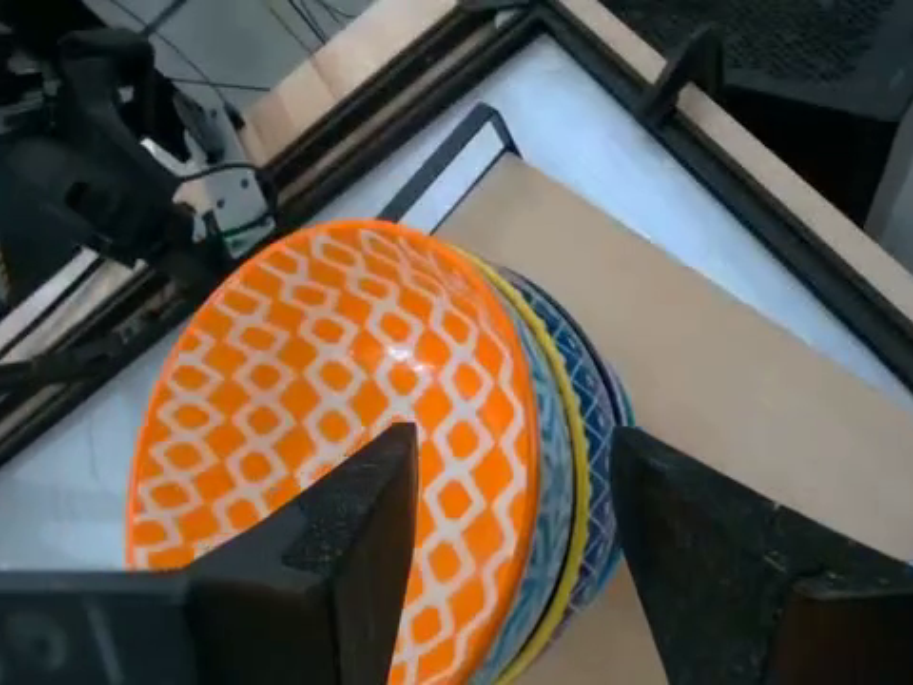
### Which way should the end effector shift to line up with the bowl at <349, 339>, left or right? Tell me briefly.
Going by the photo, left.

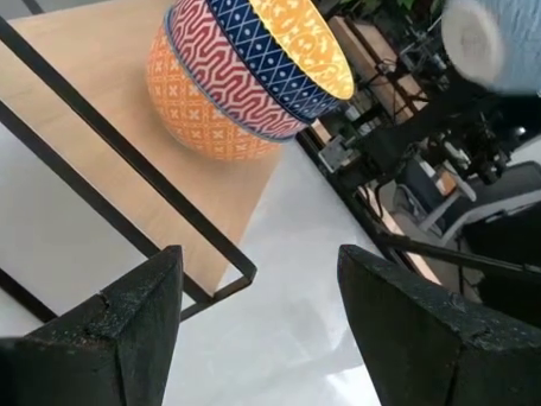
### Which way should the end effector shift to line up with the bowl at <221, 74>, left or right? Tell me briefly.
Going by the photo, left.

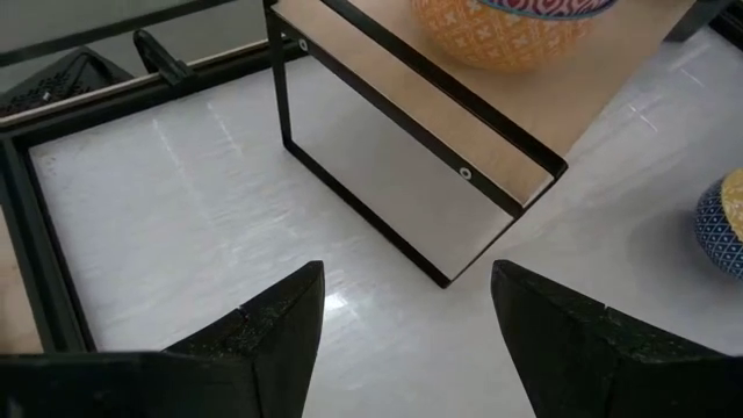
### Which way should the end effector shift to line up with the bowl at <502, 41>, left or right? Tell me briefly.
Going by the photo, right.

